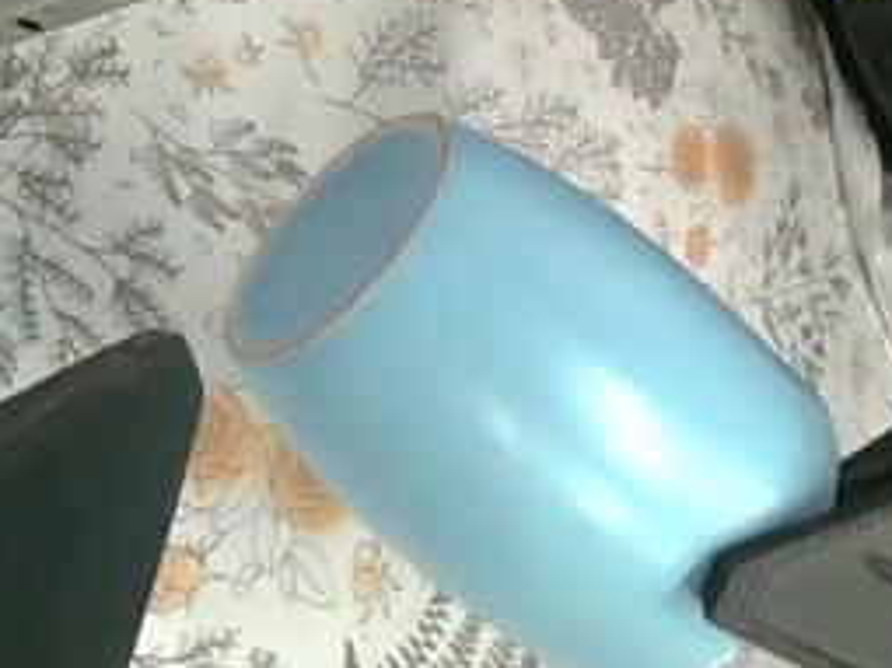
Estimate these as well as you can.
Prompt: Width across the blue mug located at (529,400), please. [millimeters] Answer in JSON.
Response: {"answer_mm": 73}

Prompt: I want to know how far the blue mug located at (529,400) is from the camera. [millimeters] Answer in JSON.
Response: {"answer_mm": 233}

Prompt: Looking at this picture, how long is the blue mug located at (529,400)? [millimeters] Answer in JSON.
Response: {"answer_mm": 104}

